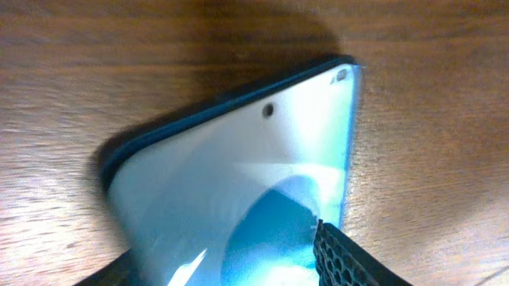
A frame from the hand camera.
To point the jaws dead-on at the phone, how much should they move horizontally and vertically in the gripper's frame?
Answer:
Left: 0.9 centimetres and up: 2.1 centimetres
